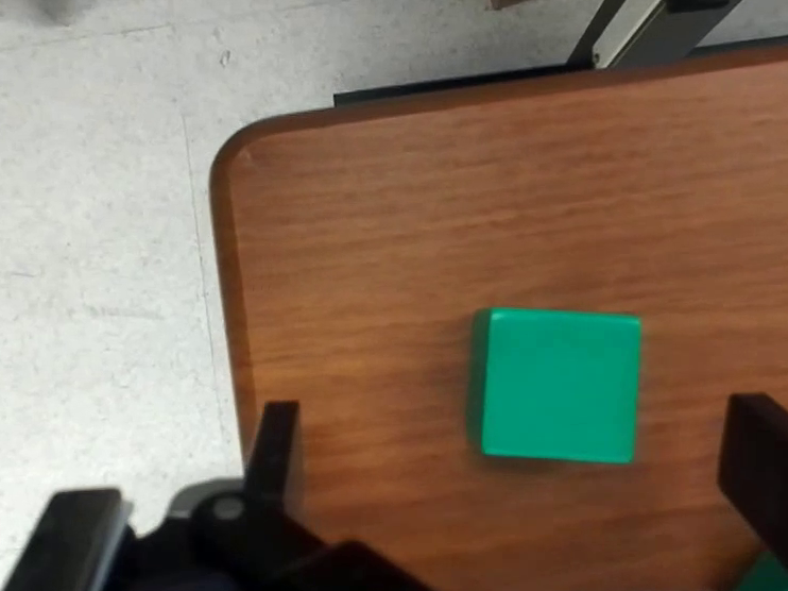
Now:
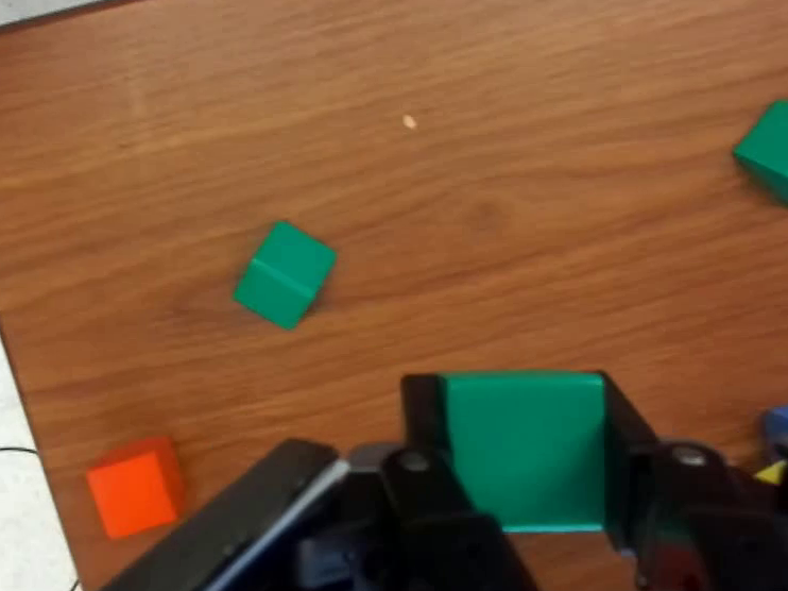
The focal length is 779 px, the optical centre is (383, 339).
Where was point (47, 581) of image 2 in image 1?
out of view
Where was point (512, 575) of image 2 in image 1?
on the gripper
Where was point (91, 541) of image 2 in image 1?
out of view
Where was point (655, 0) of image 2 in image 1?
out of view
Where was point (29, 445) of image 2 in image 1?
hidden
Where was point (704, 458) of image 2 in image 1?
on the gripper
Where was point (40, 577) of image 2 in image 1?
out of view
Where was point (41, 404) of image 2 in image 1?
out of view
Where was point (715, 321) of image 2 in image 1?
out of view
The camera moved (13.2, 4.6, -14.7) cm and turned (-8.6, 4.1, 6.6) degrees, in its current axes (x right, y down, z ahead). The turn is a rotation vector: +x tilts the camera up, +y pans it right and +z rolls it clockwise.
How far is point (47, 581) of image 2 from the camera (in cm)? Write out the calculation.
Same point in image 1: out of view, so can't triangulate
Estimated depth ≈ 113.3 cm
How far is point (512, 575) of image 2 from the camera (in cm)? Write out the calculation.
Same point in image 1: it moves with the camera, so can't triangulate
Estimated depth ≈ 9.2 cm
